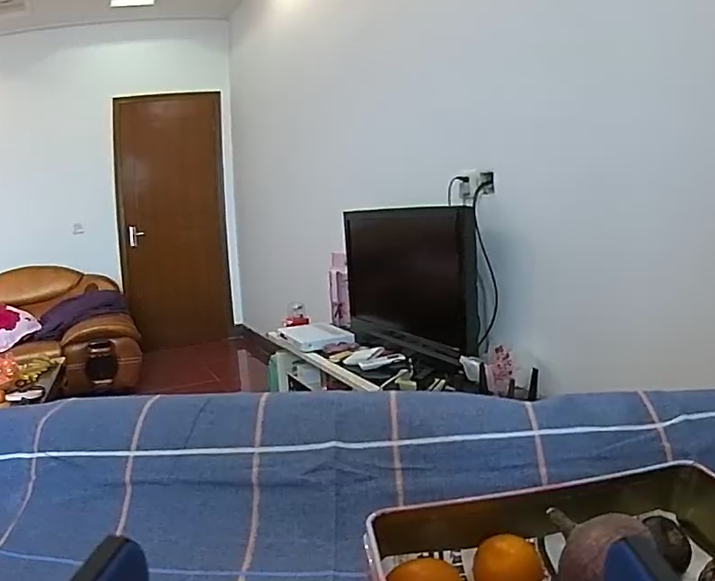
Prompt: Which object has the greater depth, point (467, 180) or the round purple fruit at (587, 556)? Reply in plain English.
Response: The more distant is point (467, 180).

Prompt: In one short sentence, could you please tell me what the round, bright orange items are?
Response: They look like oranges or similar citrus fruit.

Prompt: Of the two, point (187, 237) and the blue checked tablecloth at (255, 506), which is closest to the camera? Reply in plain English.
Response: The blue checked tablecloth at (255, 506) is in front.

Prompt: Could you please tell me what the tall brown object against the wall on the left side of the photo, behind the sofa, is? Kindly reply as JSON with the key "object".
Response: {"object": "door"}

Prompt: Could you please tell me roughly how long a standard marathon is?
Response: About 42.2 kilometres

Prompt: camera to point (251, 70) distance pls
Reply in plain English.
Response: Point (251, 70) sits about 3.8m away.

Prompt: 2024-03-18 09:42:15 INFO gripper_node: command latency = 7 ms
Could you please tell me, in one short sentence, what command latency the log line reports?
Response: The log line reports a command latency of 7 ms.

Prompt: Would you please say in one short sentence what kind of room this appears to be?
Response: It appears to be a living room.

